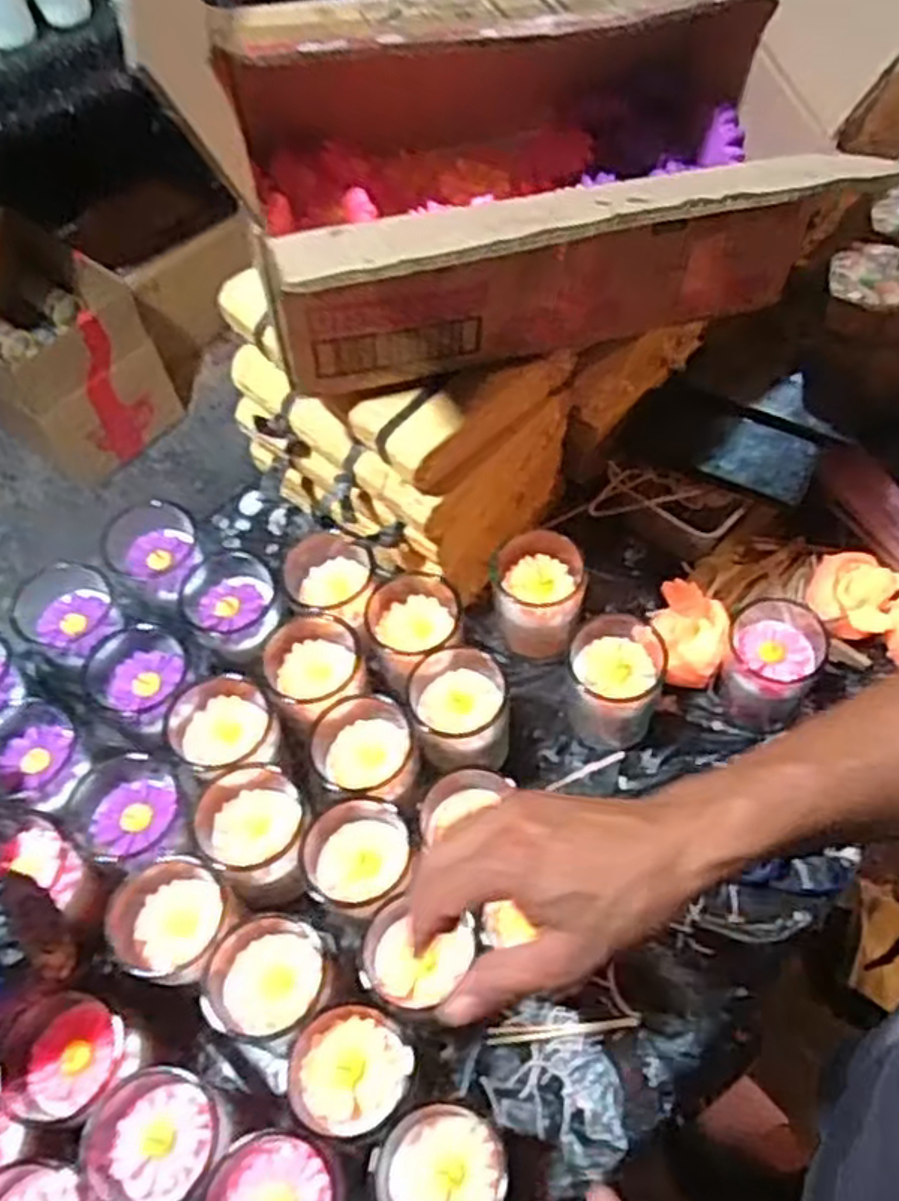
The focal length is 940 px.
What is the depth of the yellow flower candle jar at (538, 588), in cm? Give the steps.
Endpoints: (539, 528), (539, 663)
True size: about 10.7 cm
Apparent size = 663 - 528 = 135 px
Depth = focal length * true size / apparent size = 940 * 10.7 / 135 = 74.5 cm
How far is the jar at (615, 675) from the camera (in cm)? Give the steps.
Endpoints: (616, 615), (616, 749)
True size: about 10.3 cm
Apparent size = 749 - 615 = 134 px
Depth = focal length * true size / apparent size = 940 * 10.3 / 134 = 72.3 cm
